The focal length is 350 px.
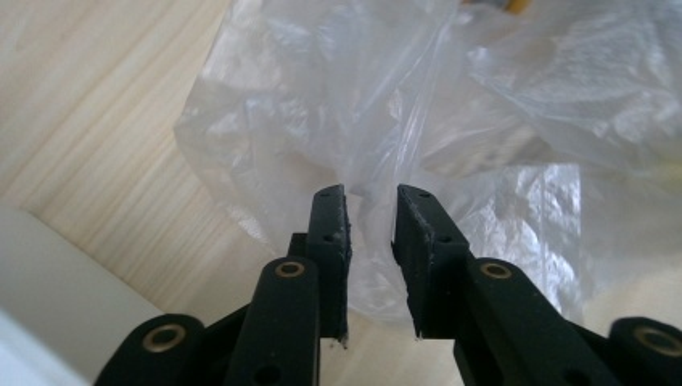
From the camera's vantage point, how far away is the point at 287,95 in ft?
0.56

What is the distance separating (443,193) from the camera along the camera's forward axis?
154mm

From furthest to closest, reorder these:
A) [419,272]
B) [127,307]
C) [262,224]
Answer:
[262,224]
[127,307]
[419,272]

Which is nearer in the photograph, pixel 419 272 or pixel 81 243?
pixel 419 272

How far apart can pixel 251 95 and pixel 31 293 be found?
115mm

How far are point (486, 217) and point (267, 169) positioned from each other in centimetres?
10.0

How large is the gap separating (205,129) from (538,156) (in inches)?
6.21

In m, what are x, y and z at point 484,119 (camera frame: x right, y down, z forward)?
(0.068, -0.034, 0.162)

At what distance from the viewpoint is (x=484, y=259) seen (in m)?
0.07

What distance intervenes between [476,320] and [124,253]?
159 mm

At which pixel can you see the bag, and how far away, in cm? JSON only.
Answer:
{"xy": [378, 161], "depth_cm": 16.0}

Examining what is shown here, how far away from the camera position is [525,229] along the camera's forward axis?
14.4 cm

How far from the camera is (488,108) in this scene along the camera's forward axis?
0.16 metres

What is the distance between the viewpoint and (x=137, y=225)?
16.4 cm

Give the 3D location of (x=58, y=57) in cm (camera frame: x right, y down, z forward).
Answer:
(-15.0, -7.2, 18.4)

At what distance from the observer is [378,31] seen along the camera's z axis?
17.3 centimetres

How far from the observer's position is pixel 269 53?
176 mm

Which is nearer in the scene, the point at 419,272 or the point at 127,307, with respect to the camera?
the point at 419,272
